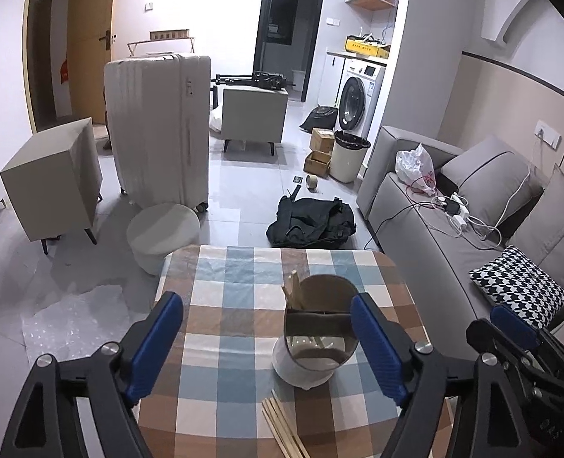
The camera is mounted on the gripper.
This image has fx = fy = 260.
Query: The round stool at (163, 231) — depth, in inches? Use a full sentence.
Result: The camera sees the round stool at (163, 231) at a depth of 32.5 in.
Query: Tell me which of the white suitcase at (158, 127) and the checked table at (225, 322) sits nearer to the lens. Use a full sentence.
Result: Between the white suitcase at (158, 127) and the checked table at (225, 322), the one that comes first in depth is the checked table.
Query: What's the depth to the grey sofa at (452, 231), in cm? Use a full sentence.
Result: Relative to the camera, the grey sofa at (452, 231) sits at a depth of 81.6 cm.
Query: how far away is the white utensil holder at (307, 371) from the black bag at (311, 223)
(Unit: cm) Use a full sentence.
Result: The distance separating the black bag at (311, 223) and the white utensil holder at (307, 371) is roughly 87.4 cm.
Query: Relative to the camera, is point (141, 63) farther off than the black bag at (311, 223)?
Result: No.
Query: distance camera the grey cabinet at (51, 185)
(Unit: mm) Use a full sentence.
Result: Looking through the camera, the grey cabinet at (51, 185) is about 646 mm away.
